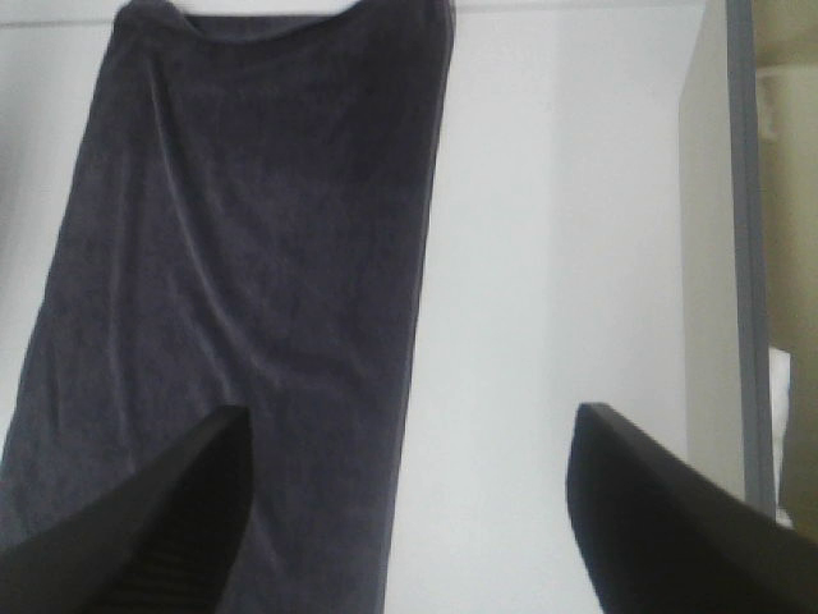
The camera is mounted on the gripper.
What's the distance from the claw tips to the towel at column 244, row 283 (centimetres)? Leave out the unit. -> 39.9
